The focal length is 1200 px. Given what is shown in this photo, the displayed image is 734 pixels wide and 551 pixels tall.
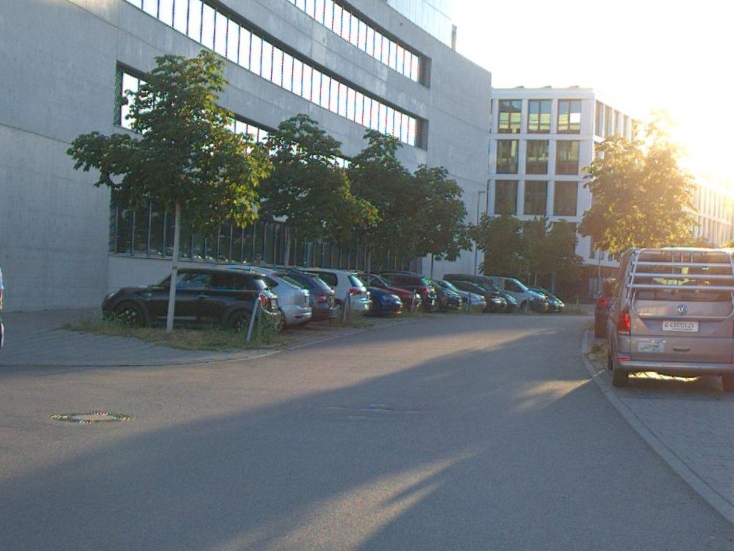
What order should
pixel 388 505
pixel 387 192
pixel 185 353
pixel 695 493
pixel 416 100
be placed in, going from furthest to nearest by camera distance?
pixel 416 100
pixel 387 192
pixel 185 353
pixel 695 493
pixel 388 505

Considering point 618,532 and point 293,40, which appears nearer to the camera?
point 618,532

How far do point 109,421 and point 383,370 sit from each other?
731cm

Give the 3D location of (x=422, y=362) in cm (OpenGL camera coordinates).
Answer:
(99, -149, -2158)

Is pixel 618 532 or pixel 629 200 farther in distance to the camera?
pixel 629 200

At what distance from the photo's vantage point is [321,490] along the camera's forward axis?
877 cm

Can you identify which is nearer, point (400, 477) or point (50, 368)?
point (400, 477)

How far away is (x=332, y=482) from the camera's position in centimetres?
914

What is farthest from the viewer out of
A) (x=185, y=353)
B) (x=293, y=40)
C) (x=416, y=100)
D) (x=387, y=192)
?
(x=416, y=100)

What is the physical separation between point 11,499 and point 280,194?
2548 centimetres

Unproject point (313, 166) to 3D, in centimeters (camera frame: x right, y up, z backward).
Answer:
(-150, 291, -3381)

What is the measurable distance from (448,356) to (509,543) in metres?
15.9

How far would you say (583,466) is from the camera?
32.8ft

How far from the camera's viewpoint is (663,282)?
1653cm

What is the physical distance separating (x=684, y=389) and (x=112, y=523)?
11.3 metres

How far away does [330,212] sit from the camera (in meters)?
33.1

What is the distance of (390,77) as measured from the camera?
64254 mm

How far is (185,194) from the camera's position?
24.1 m

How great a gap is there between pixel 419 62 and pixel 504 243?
12.0 metres

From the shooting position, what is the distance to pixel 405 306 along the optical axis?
138 feet

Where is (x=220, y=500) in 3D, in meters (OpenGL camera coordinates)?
(-1.00, -1.47, -8.29)

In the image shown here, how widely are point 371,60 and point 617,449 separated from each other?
51721 millimetres

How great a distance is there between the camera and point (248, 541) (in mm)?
7072
